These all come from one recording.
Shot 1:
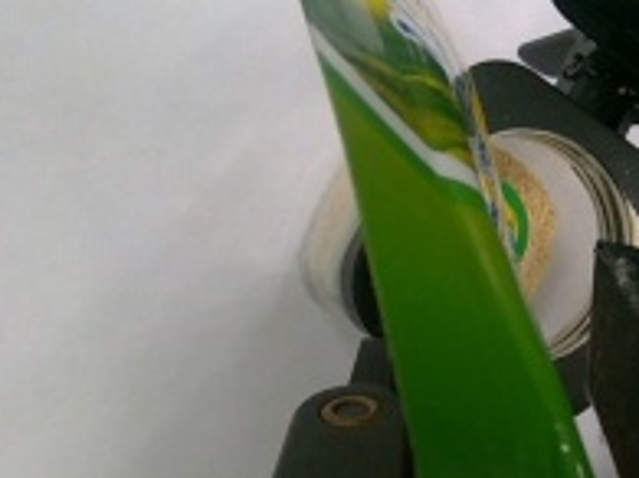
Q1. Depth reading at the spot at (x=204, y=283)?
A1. 23.5 cm

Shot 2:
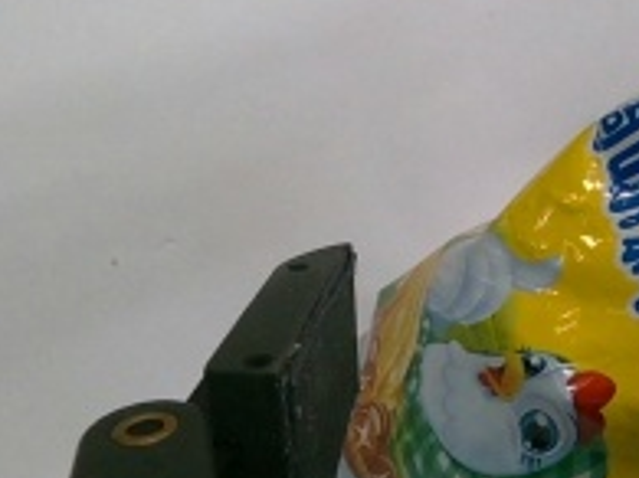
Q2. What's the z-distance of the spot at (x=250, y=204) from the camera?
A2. 25.5 cm

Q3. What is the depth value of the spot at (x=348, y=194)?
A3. 26.9 cm

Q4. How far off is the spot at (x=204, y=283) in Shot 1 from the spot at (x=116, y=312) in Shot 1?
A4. 2.7 cm

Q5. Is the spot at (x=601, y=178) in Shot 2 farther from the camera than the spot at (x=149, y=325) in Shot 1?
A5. no

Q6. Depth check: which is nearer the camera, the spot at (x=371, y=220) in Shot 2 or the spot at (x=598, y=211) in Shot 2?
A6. the spot at (x=598, y=211) in Shot 2

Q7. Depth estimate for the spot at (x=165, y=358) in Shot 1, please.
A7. 23.4 cm

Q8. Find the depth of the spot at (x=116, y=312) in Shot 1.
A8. 23.1 cm

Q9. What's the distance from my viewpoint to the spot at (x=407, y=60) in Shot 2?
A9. 31.1 cm

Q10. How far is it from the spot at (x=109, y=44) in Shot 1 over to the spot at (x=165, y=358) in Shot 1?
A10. 9.5 cm

